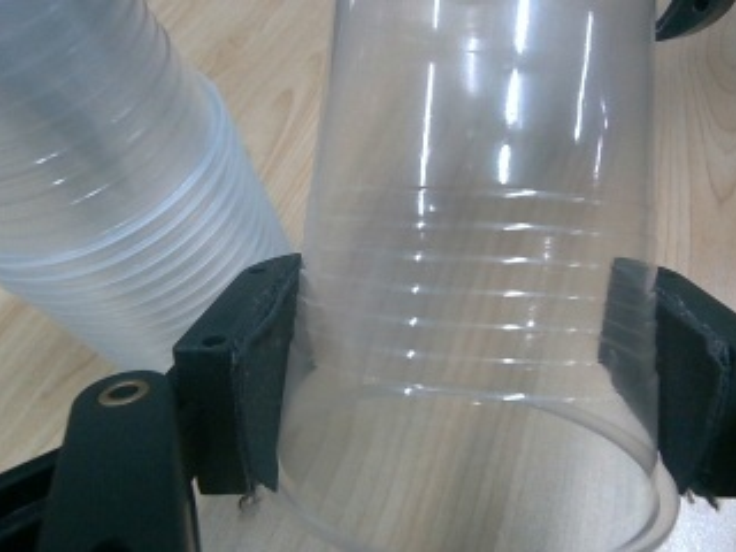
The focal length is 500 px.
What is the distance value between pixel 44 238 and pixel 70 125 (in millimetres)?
26

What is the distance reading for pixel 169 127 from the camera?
113mm

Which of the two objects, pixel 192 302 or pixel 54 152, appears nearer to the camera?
pixel 54 152

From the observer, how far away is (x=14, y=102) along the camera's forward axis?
91mm

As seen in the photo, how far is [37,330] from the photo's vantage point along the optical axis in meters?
0.219

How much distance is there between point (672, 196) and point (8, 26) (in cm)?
22.3

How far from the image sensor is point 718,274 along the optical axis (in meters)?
0.180

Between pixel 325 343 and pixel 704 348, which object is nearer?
pixel 704 348

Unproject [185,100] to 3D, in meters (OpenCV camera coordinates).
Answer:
(-0.042, -0.041, 0.119)

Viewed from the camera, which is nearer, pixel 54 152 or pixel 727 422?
pixel 727 422

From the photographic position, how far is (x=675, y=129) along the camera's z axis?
22.4 centimetres

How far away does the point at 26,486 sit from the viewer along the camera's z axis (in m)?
0.065

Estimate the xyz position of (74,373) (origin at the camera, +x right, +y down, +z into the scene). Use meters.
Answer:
(-0.114, 0.038, 0.203)

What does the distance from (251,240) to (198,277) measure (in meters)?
0.019

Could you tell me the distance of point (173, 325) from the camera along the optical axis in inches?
5.40

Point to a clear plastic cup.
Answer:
(486, 231)

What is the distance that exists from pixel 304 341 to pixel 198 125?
2.44 inches

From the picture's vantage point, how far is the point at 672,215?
198mm
